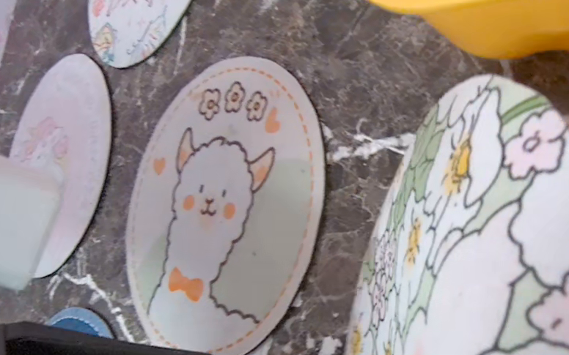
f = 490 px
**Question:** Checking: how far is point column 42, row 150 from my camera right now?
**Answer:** 515 mm

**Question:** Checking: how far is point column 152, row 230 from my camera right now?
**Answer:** 368 mm

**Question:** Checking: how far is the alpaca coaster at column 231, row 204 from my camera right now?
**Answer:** 315 mm

